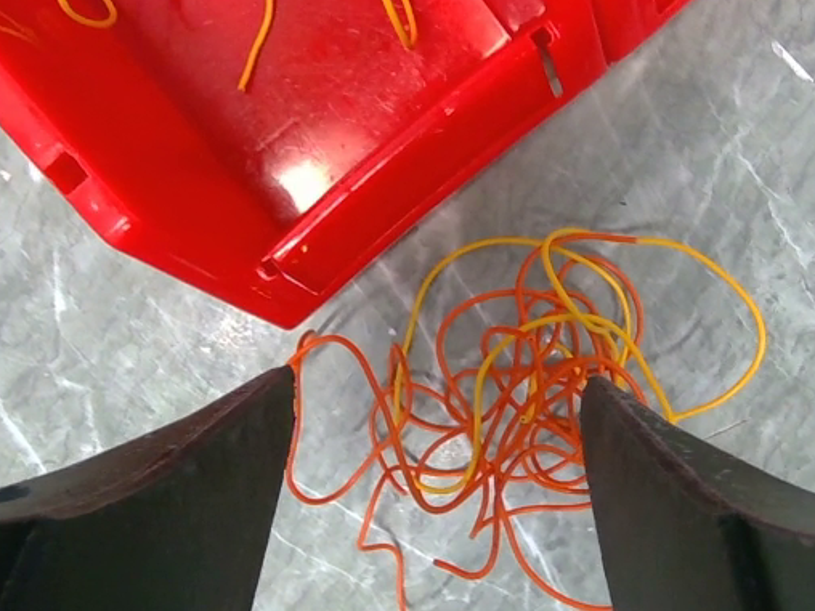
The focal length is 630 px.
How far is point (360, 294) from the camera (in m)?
0.216
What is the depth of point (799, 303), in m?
0.221
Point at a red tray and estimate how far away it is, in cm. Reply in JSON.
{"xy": [262, 193], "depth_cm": 20.6}
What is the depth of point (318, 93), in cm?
20.1
